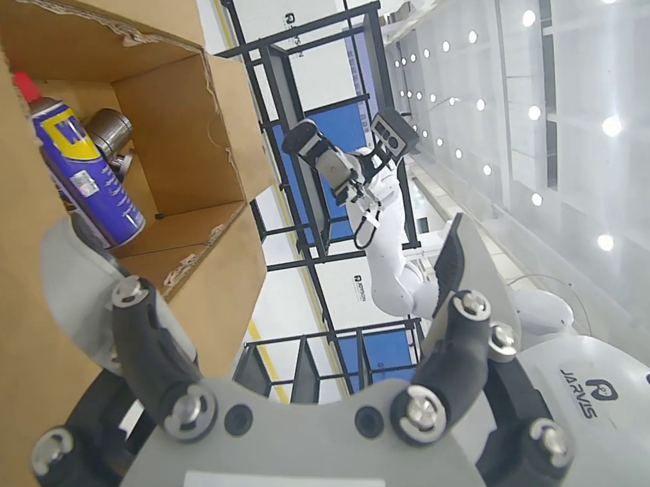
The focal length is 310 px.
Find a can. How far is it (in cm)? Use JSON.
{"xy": [85, 178], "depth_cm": 30.4}
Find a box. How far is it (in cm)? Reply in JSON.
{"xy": [100, 18], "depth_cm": 24.2}
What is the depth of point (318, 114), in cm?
309.9
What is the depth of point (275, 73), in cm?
97.2
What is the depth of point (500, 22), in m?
4.714
